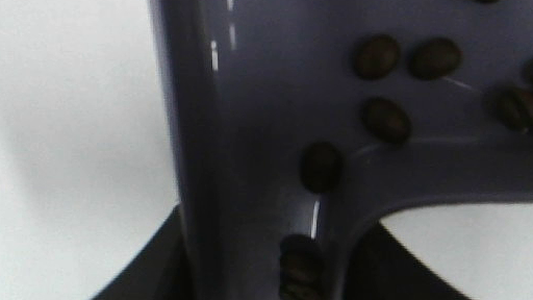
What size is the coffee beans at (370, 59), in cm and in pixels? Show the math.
Real span: about 1.1 cm
Opposite edges: (353, 68), (398, 46)
Apparent span = sqrt((398 - 353)^2 + (68 - 46)^2) = 50 px
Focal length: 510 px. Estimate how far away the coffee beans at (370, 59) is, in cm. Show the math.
Depth = focal length * real span / apparent span = 510 * 1.1 / 50 = 11.2 cm
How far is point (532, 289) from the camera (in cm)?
13.2
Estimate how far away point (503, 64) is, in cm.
11.3
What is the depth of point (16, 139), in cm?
13.7
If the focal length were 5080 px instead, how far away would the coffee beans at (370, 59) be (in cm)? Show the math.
Depth = focal length * real span / apparent span = 5080 * 1.1 / 50 = 111.8 cm
